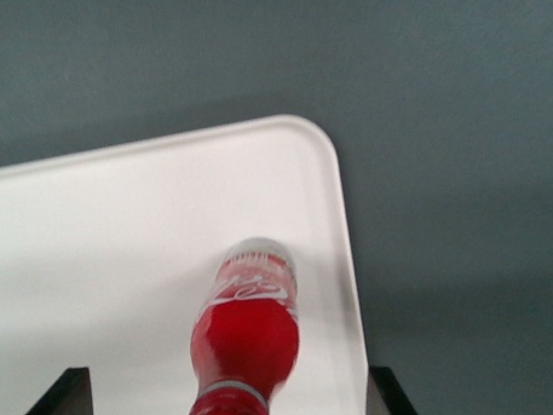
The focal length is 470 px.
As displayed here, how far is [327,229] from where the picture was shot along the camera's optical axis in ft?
0.999

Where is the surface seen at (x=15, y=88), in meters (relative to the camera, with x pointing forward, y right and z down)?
(0.289, -0.167, -0.076)

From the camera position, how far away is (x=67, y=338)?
31.3 cm

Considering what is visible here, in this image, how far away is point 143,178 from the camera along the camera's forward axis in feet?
0.976

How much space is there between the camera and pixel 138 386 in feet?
1.053

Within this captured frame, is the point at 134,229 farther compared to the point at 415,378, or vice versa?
the point at 415,378

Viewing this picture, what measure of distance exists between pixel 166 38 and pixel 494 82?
205mm

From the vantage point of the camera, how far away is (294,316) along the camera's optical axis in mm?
217

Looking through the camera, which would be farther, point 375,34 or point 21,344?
point 21,344

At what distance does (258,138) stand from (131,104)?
0.083m

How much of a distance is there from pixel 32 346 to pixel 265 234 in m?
0.182

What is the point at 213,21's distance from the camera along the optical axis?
0.937ft

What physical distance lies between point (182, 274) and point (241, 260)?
0.196ft

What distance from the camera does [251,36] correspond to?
0.288 meters

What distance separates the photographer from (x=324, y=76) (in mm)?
292

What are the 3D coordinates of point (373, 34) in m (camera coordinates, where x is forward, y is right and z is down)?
(0.289, 0.059, -0.106)

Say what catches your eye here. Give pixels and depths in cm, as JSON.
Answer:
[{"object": "coke bottle", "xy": [243, 343], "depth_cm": 18.6}, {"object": "pale beige tray", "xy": [42, 276], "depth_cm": 30.6}]
